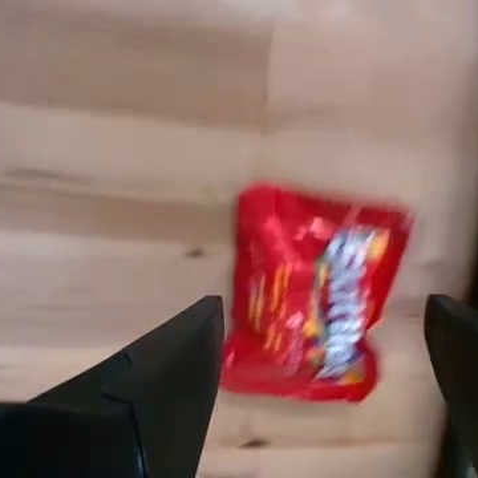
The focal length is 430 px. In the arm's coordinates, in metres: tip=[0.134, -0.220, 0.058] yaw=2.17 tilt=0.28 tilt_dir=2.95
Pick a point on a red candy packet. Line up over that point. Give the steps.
Red candy packet: pixel (321, 246)
Where the gripper would land: (287, 261)
Error right in the picture ≈ 0.014 m
Error up in the picture ≈ 0.005 m
Picture right, in the arm's axes = (cos(yaw), sin(yaw)) = (cos(2.17), sin(2.17)) = (-0.564, 0.826)
Picture up, in the arm's axes = (-sin(yaw), cos(yaw)) = (-0.826, -0.564)
Move = error right · picture right + error up · picture up = 0.014 · (-0.564, 0.826) + 0.005 · (-0.826, -0.564) = (-0.012, 0.009) m
Target = tip + move = (0.134, -0.220) + (-0.012, 0.009) = (0.122, -0.211) m
Length of the move = √((-0.012)² + 0.009²) = 0.015 m
Lined up to begin with (within 0.02 m)? 0.015 < 0.02, so yes
